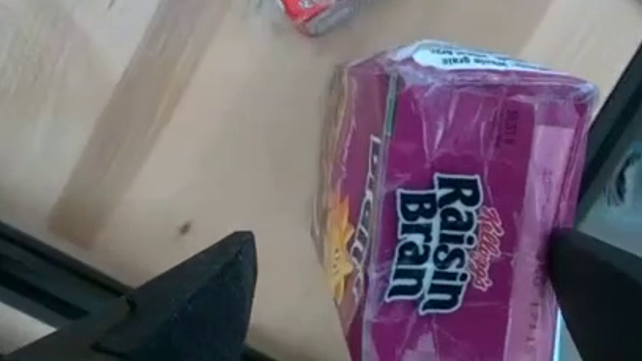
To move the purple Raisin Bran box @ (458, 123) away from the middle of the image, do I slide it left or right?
Right.
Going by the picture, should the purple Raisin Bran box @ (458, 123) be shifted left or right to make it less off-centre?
Left.
